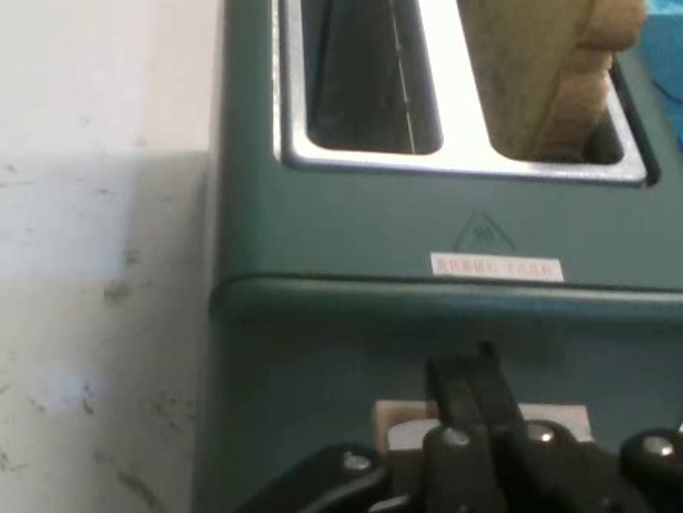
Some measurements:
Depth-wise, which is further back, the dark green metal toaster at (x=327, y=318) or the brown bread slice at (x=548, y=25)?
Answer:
the brown bread slice
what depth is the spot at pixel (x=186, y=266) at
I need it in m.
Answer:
about 0.406 m
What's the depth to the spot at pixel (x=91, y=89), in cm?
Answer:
about 47.5 cm
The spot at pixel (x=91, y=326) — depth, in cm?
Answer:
about 37.7 cm
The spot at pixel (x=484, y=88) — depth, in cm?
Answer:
about 30.1 cm
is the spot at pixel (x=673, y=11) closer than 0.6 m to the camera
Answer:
no
